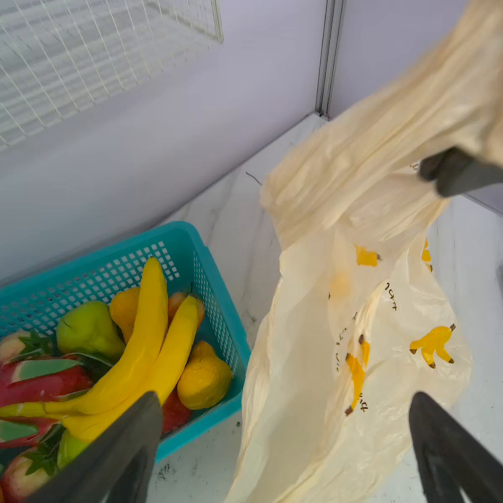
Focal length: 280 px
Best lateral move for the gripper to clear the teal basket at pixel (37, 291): right.
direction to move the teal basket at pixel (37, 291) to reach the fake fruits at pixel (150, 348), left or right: right
